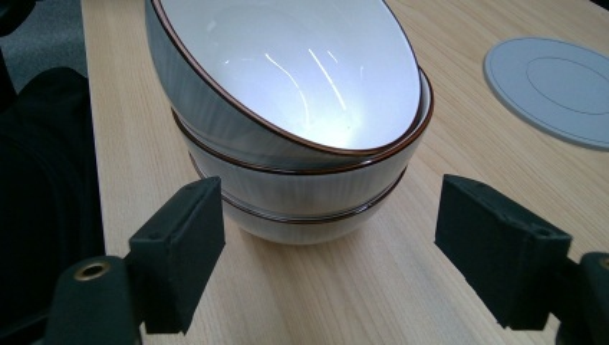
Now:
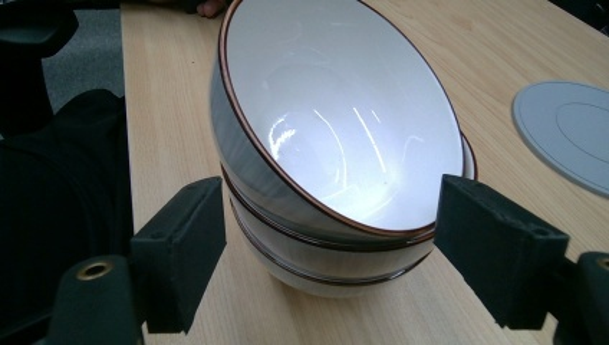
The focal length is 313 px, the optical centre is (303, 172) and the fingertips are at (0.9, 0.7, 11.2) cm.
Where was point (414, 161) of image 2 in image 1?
[374, 100]
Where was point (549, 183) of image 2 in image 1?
[520, 133]
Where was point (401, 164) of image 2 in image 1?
[361, 103]
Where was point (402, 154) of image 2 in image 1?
[362, 94]
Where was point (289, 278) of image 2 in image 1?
[261, 226]
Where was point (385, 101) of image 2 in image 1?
[343, 42]
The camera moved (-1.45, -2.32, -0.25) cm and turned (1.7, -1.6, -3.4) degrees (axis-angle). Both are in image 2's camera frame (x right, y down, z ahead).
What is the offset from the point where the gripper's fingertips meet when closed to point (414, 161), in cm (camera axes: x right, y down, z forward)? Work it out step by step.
Match in image 1: (374, 100)
Lens distortion: small
Corrected for the turn = (374, 100) rotated by (-1.7, 1.6, 3.4) degrees = (387, 114)
Shift in y = 114 - 161 = -47 px
Pixels from centre = 114 - 172 = -58 px
Depth = (focal length × move down - pixels from centre × move ahead) / shift = (313 × (-2.32) - (-58) × (-0.25)) / (-47) = (-726.16 - 14.5) / (-47) = -740.66 / (-47) = 15.8 cm
Right of the camera = (x - centre x) × depth / focal length = (414 - 303) × 15.8 / 313 = 5.6 cm
Down from the camera = (y - centre y) × depth / focal length = (161 - 172) × 15.8 / 313 = -0.6 cm
Offset = (right, down, depth) - fingertips = (5.6, -0.6, 15.8) - (0.9, 0.7, 11.2) = (4.7, -1.3, 4.6) cm
Between the fingers? no
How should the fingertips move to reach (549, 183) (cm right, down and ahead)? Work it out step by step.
Match in image 1: (520, 133)
Lens distortion: small
Corrected for the turn = (520, 133) rotated by (-1.7, 1.6, 3.4) degrees = (534, 155)
Shift in y = 155 - 183 = -28 px
Pixels from centre = 155 - 172 = -17 px
Depth = (focal length × move down - pixels from centre × move ahead) / shift = (313 × (-2.32) - (-17) × (-0.25)) / (-28) = (-726.16 - 4.25) / (-28) = -730.41 / (-28) = 26.1 cm
Right of the camera ≈ 20.7 cm
Down from the camera ≈ 0.9 cm
Offset = (right, down, depth) - fingertips = (20.7, 0.9, 26.1) - (0.9, 0.7, 11.2) = (19.8, 0.2, 14.9) cm
Between the fingers? no
